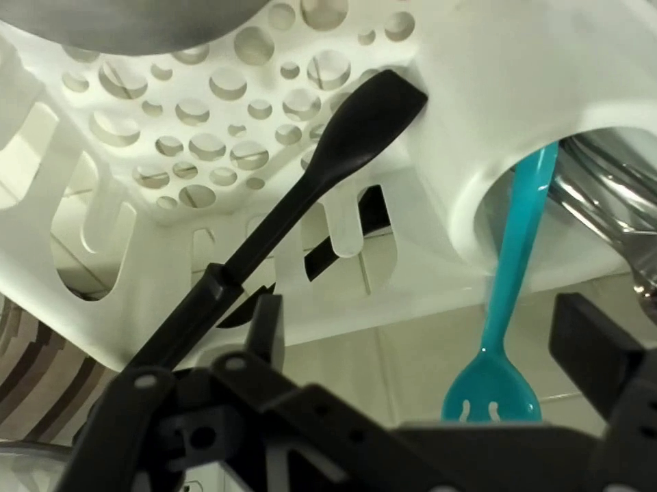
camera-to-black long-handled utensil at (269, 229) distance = 29.2 centimeters.
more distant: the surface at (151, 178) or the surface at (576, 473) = The surface at (151, 178).
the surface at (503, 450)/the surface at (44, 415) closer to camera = The surface at (503, 450).
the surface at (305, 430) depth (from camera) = 8.5 centimeters.
